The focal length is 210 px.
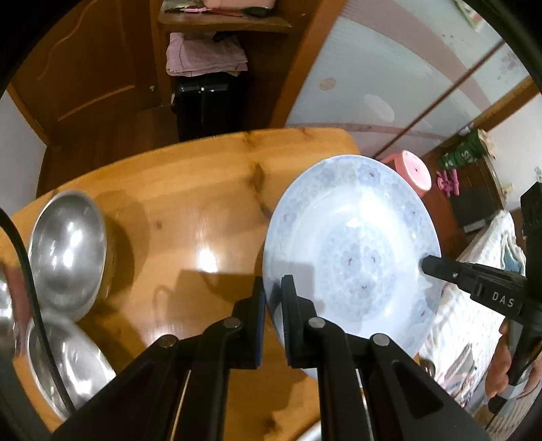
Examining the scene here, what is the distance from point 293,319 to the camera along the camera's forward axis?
0.271 ft

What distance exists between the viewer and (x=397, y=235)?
0.557 ft

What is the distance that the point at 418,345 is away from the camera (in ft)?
0.422

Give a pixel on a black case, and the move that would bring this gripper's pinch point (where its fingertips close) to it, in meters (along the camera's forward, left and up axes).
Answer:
(203, 102), offset (0.499, 0.239, 0.497)

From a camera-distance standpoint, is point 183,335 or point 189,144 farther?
point 189,144

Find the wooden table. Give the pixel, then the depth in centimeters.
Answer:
(190,190), 20.5 centimeters

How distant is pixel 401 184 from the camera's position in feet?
0.525

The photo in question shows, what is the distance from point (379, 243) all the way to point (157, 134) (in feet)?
3.724

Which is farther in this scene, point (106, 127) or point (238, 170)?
point (106, 127)

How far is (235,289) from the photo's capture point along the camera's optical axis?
19.2 cm

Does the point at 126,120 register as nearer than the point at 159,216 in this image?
No

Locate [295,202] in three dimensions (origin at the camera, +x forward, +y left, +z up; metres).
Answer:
(0.138, -0.017, 0.018)

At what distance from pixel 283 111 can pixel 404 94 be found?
0.515 metres

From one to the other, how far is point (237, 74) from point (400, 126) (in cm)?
81.2

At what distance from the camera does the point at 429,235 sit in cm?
15.8

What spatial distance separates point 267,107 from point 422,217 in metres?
0.557

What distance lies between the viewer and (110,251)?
5.31 inches

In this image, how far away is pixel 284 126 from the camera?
641 millimetres

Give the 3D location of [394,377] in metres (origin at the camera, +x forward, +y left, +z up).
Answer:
(0.045, -0.040, -0.047)
